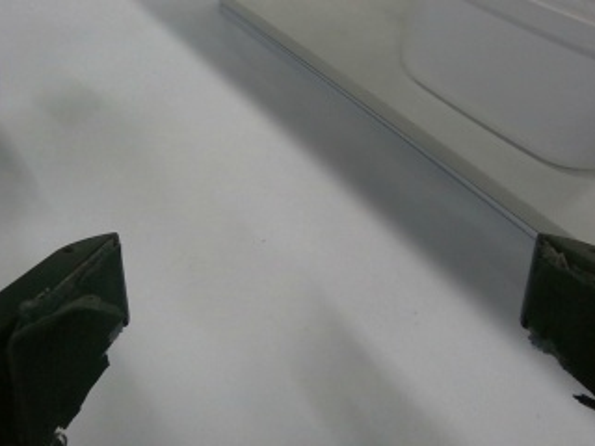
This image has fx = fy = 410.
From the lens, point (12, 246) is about 181 mm away.
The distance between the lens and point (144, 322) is 161 mm.
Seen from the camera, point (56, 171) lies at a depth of 205 mm.
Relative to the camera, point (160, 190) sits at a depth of 198 mm.
